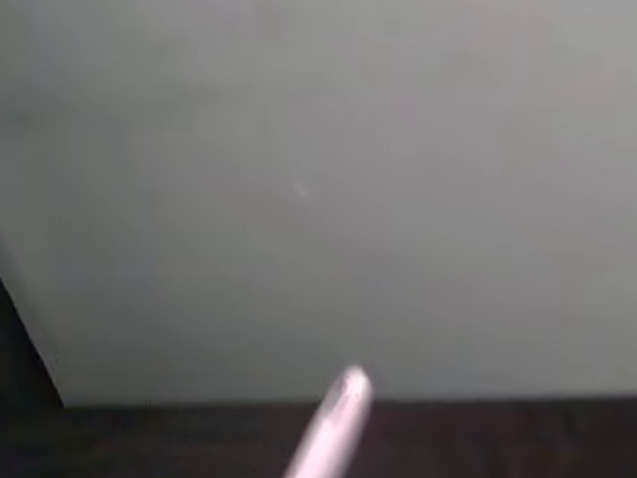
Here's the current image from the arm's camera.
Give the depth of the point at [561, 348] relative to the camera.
about 0.788 m
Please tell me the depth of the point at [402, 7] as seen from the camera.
about 0.695 m
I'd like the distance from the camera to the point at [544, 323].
about 0.781 m
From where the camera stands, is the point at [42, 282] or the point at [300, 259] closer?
the point at [300, 259]
